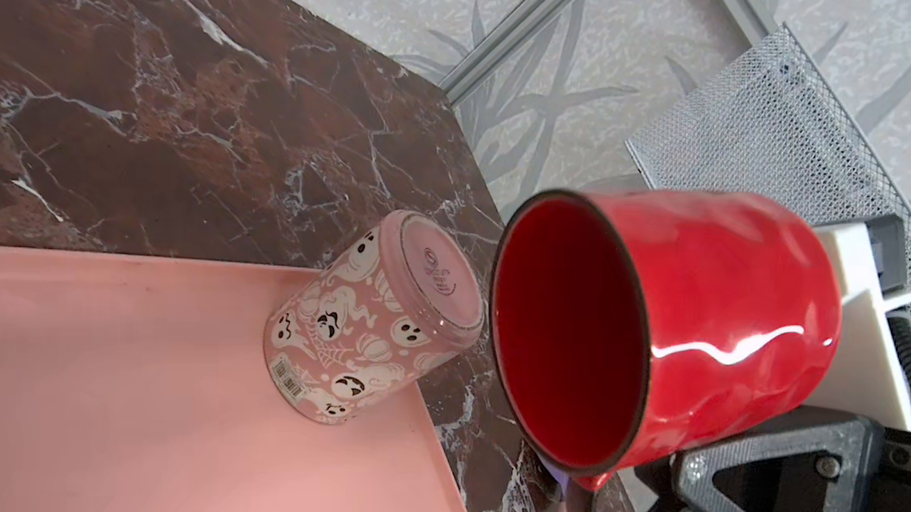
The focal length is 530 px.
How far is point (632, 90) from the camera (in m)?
0.725
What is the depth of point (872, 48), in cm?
58.3
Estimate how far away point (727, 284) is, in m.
0.150
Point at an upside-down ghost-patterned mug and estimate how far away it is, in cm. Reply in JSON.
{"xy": [376, 323], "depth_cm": 28.7}
